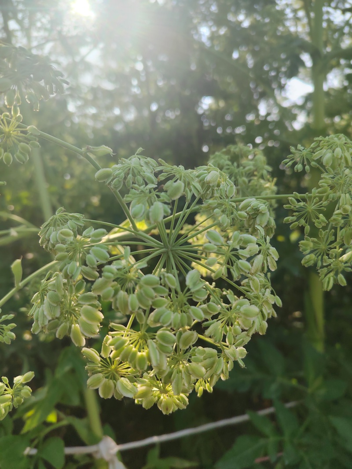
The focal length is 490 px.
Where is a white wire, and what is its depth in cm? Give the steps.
Location: (165, 436)
Edge pixels: (24, 453), (296, 403)
Apparent size = √((296 − 24)² + (453 − 403)²) = 277 px
True size ≈ 23.8 cm
Depth = focal length × true size / apparent size = 490 × 23.8 / 277 = 42.1 cm
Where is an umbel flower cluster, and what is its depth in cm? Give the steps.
Location: (161, 282)
Edge pixels: (88, 384), (232, 183)
Apparent size = √((232 − 88)² + (384 − 183)²) = 247 px
True size ≈ 13.6 cm
Depth = focal length × true size / apparent size = 490 × 13.6 / 247 = 27.0 cm
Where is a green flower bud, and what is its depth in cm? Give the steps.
Location: (16, 271)
Edge pixels: (16, 259), (18, 286)
Apparent size = √((18 − 16)² + (286 − 259)²) = 27 px
True size ≈ 1.7 cm
Depth = focal length × true size / apparent size = 490 × 1.7 / 27 = 30.9 cm
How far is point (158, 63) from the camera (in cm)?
55.8
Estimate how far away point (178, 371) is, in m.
0.264
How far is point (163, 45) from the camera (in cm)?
55.1
